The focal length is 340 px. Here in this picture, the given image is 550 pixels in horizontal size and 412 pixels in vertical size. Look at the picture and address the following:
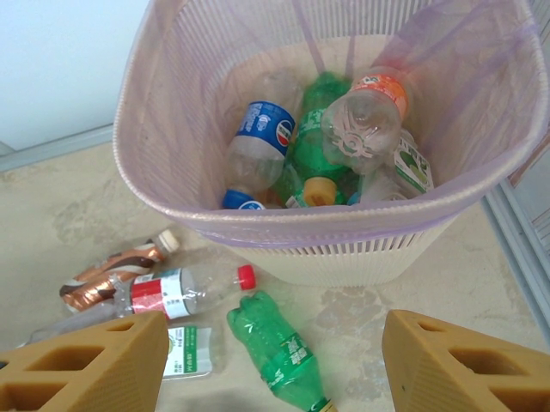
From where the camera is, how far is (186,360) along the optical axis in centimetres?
39.9

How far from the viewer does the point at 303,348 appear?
0.376 m

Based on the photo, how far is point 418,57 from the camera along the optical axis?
324 millimetres

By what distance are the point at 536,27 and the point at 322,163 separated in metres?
0.192

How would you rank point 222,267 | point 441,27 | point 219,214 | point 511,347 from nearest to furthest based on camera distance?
point 511,347 → point 219,214 → point 441,27 → point 222,267

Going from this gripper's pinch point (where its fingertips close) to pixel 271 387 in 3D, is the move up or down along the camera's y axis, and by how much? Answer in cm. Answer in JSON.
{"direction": "down", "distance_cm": 16.6}

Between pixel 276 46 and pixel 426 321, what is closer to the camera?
pixel 426 321

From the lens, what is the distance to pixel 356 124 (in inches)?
10.73

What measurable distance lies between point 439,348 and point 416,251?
218 millimetres

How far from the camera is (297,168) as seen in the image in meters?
0.363

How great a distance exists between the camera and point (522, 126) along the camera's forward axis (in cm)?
16.4

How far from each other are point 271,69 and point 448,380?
37.2 centimetres

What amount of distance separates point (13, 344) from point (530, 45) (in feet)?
2.249

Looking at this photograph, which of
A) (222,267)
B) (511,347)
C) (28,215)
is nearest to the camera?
(511,347)

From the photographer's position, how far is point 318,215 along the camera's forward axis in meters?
0.160

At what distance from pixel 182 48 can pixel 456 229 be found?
38.3 cm

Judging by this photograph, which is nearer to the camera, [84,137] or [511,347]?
[511,347]

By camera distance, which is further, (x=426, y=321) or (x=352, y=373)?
(x=352, y=373)

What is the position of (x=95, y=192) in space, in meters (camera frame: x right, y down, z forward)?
(-0.312, -0.020, 0.592)

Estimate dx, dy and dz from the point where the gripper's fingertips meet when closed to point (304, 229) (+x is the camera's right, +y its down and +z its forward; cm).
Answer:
(1.6, -2.1, 8.1)

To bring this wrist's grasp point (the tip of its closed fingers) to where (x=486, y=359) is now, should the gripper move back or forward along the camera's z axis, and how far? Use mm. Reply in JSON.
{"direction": "back", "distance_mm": 23}

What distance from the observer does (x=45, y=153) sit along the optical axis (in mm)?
664

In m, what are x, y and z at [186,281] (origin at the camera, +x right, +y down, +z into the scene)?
(-0.109, 0.098, 0.424)

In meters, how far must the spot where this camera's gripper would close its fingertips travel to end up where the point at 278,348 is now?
0.301

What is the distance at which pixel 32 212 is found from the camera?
0.606 m

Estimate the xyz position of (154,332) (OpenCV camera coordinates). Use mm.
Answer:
(-30, 33, 85)

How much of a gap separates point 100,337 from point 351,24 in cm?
36.6
